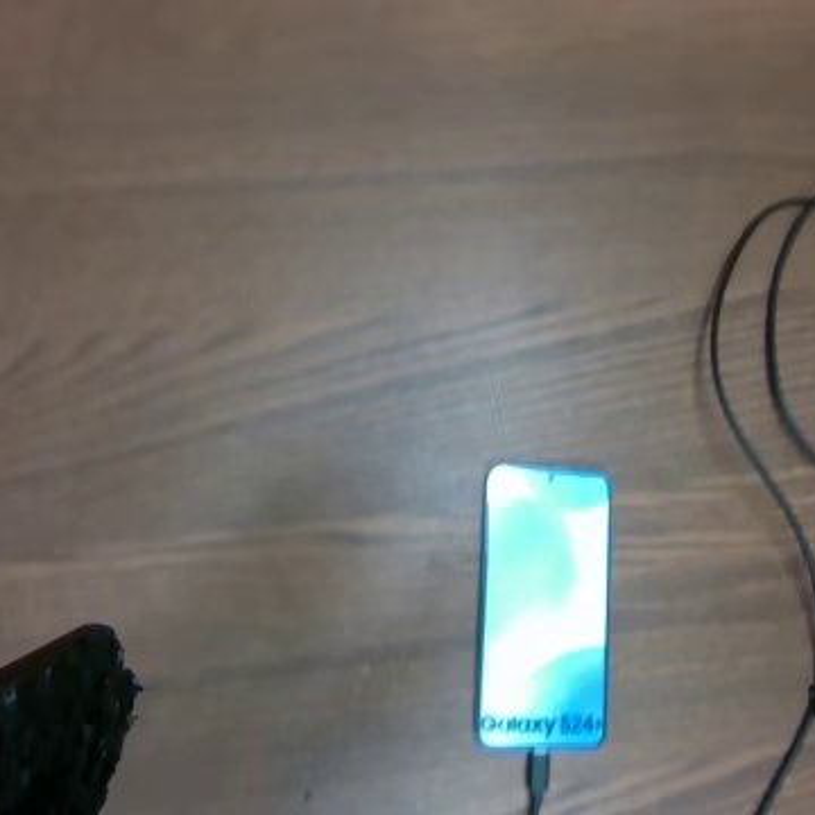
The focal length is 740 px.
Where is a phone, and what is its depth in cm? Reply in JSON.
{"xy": [542, 711], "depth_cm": 41.9}
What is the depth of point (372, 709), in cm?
41.2
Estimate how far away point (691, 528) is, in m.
0.456
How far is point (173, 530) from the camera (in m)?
0.410
